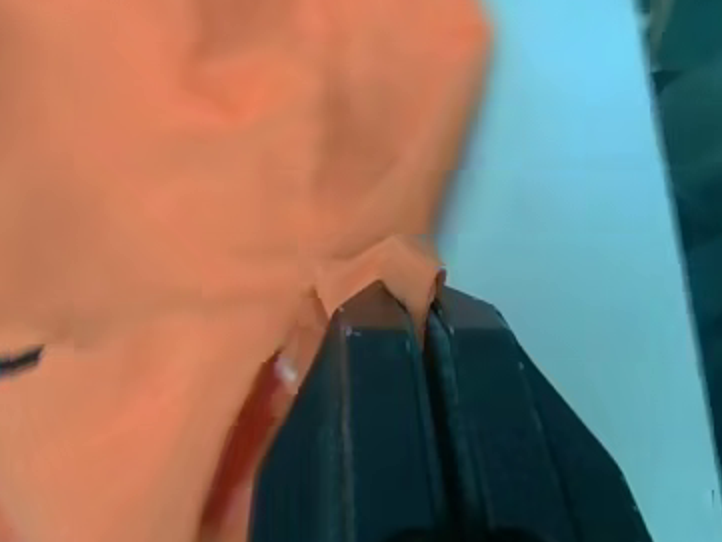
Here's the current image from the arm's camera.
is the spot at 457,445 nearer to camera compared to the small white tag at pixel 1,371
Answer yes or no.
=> Yes.
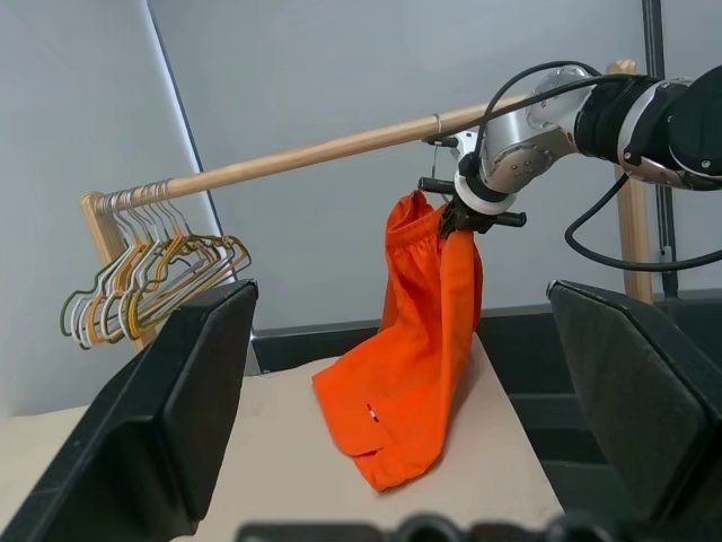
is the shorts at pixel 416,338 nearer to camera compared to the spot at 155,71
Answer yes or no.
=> Yes.
